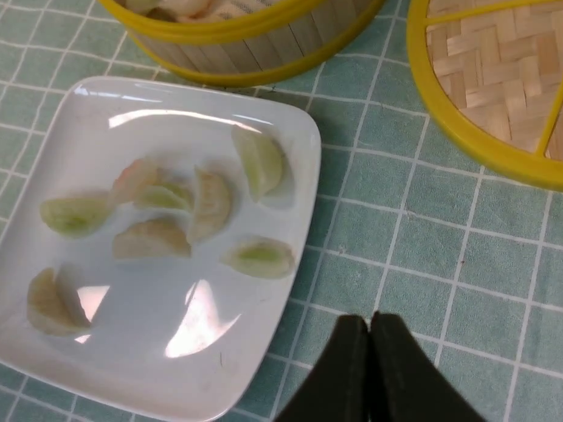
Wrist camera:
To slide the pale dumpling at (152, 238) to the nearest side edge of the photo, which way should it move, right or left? left
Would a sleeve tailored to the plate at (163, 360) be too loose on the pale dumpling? yes
